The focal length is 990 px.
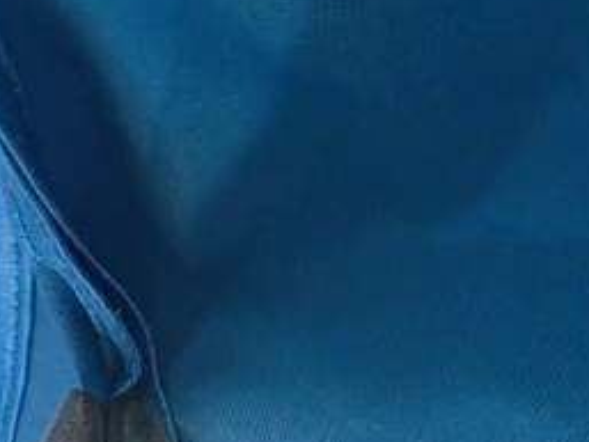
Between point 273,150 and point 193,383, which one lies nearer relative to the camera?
point 273,150

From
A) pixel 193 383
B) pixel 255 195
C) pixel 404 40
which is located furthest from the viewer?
pixel 193 383

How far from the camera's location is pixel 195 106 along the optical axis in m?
0.123

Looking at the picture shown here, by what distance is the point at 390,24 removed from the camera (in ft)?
0.339

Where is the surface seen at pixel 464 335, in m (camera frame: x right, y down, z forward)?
(0.019, 0.013, 0.119)

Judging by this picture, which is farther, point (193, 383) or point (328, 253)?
point (193, 383)

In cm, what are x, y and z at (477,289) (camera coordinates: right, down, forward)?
(2.0, 0.8, 11.5)

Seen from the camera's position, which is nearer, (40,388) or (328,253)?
(328,253)

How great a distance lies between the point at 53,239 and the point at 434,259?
4.8 cm

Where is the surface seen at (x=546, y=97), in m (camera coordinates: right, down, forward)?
(0.023, -0.011, 0.100)

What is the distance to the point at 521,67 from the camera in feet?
0.326

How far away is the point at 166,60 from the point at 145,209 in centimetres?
2.3

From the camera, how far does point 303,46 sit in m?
0.110

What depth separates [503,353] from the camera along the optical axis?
4.61 inches

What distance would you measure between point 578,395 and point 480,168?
0.029m

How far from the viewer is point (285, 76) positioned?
11.3 cm

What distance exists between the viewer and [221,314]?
13.8cm

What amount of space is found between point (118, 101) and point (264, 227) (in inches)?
1.01

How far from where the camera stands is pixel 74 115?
132 millimetres

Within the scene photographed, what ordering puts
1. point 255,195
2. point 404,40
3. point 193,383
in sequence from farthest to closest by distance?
point 193,383, point 255,195, point 404,40

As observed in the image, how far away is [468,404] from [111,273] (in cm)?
5.3

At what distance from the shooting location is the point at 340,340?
0.423ft

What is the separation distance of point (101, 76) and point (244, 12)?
0.084 ft
